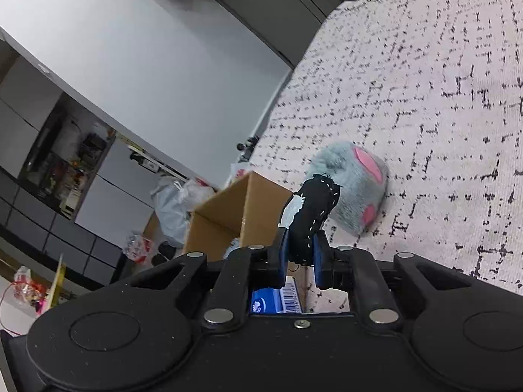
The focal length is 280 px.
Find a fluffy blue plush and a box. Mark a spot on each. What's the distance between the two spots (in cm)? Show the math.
Fluffy blue plush: at (359, 174), depth ≈ 25.7 cm
Box: at (246, 210), depth ≈ 28.5 cm
Offset in the image plane ≈ 11.7 cm
Depth offset = 28.5 - 25.7 = 2.8 cm
Distance = sqrt(offset in the image plane^2 + depth offset^2) = sqrt(11.7^2 + 2.8^2) = 12.0 cm
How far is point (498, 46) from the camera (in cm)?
24.7
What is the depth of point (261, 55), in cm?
159.2
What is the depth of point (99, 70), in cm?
100.7
